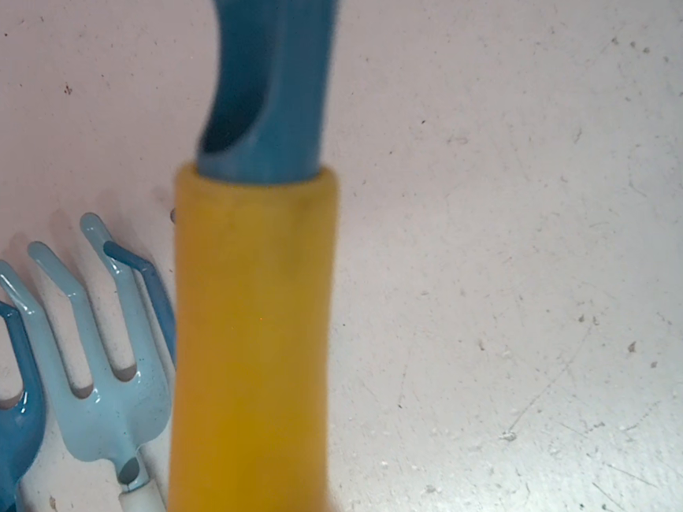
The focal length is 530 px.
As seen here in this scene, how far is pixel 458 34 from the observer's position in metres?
0.23

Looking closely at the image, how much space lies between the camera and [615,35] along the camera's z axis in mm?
228

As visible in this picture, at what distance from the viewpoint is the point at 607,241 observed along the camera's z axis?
8.93 inches

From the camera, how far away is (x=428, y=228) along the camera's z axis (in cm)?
22.9

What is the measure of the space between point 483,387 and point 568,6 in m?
0.14

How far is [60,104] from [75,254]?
6.8 cm

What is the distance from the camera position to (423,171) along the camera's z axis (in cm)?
23.0

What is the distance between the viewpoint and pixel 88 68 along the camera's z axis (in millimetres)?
238

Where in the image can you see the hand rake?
(252, 366)

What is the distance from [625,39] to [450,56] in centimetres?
6.1

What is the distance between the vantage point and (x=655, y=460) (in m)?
0.23

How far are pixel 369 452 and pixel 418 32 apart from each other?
6.46 inches

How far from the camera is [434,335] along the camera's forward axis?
22.8 cm

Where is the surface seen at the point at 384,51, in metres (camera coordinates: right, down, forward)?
(0.015, -0.078, 0.232)

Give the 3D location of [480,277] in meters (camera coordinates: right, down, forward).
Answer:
(0.053, 0.009, 0.228)
